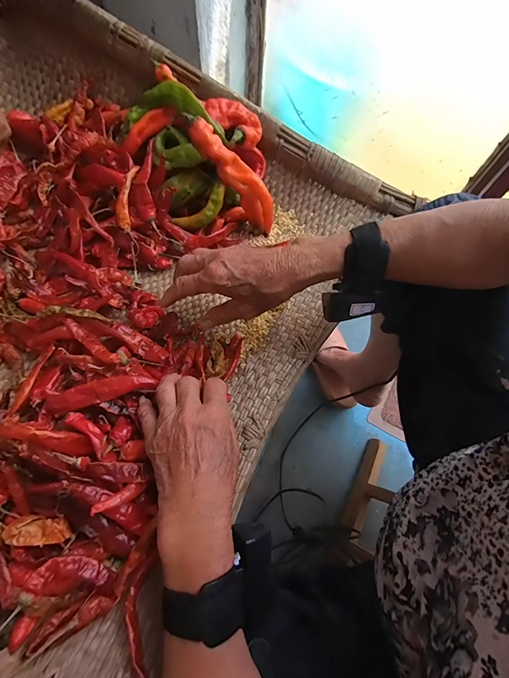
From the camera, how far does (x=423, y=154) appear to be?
0.836 m

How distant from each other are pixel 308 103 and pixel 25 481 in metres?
1.038

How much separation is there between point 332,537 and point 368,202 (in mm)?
601

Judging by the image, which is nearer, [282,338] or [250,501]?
[282,338]

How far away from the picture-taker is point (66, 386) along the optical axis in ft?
1.108

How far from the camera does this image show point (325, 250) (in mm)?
295

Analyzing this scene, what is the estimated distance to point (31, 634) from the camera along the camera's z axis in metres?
0.229

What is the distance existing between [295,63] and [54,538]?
1.078 metres

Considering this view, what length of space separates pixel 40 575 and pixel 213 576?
12.2cm

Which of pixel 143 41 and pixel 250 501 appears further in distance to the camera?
pixel 250 501

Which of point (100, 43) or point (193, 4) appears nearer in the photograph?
point (100, 43)

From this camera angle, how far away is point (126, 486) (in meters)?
0.284

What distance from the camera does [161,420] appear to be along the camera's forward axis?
0.938 feet

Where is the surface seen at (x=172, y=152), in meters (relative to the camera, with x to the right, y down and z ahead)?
(-0.103, -0.234, 0.412)

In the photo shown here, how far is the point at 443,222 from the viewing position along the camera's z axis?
276 millimetres

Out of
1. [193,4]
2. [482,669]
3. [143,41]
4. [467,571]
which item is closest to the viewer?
[482,669]

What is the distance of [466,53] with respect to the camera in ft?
2.566

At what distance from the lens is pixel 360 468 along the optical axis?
717 millimetres

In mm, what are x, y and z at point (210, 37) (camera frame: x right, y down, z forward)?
(-93, -648, 708)

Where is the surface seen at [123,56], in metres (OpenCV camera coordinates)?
(-0.170, -0.368, 0.431)

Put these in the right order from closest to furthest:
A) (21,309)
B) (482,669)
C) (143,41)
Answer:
(482,669)
(21,309)
(143,41)

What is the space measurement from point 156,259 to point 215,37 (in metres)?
0.640

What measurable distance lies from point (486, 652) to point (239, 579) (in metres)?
0.159
